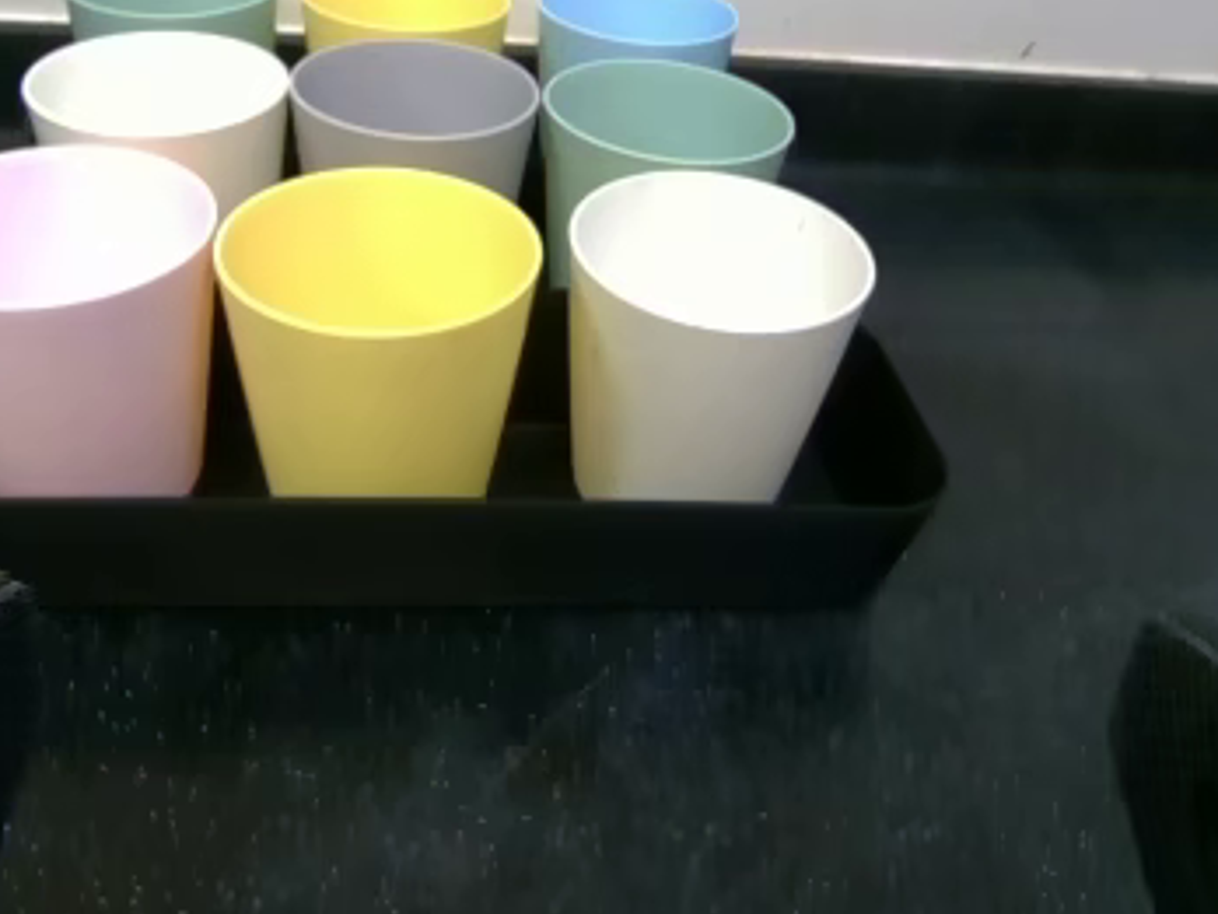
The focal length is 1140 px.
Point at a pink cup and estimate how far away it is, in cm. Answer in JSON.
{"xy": [33, 246], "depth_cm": 28.6}
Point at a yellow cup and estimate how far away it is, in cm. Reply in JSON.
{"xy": [376, 257], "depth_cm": 29.6}
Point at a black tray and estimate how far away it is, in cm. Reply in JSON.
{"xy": [229, 544], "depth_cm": 26.3}
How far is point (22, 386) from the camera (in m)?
0.25
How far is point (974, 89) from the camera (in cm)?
50.1
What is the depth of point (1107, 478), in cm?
35.3
